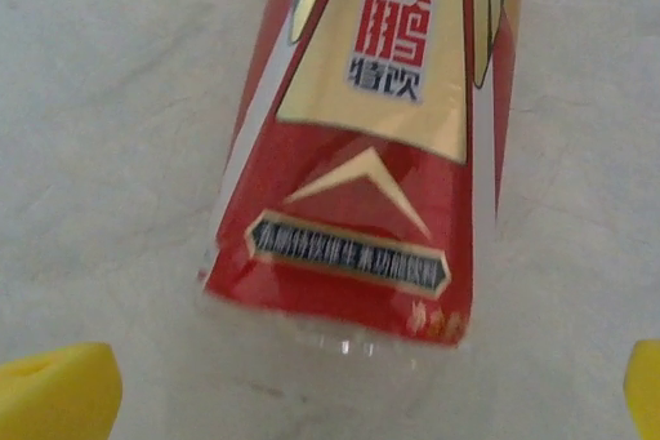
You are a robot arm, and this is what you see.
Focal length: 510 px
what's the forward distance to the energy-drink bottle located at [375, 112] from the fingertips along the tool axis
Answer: 2.6 cm
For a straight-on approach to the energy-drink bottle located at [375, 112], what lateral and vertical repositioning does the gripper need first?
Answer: right 0.1 cm, up 4.0 cm
